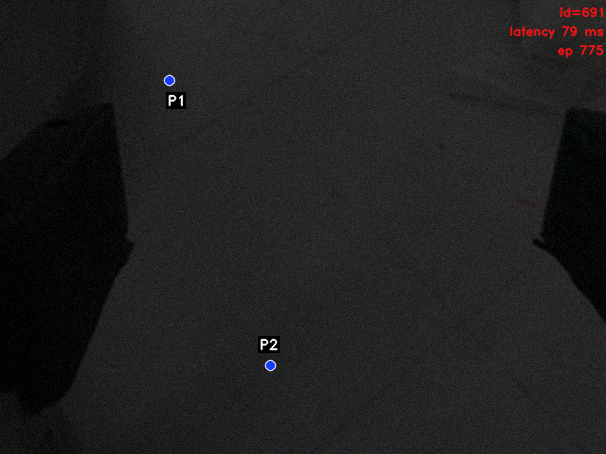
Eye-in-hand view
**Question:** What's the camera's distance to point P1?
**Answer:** Around 7.5in

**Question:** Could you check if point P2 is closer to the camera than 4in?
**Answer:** Nope

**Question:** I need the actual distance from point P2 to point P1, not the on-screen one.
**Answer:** Around 3.9in

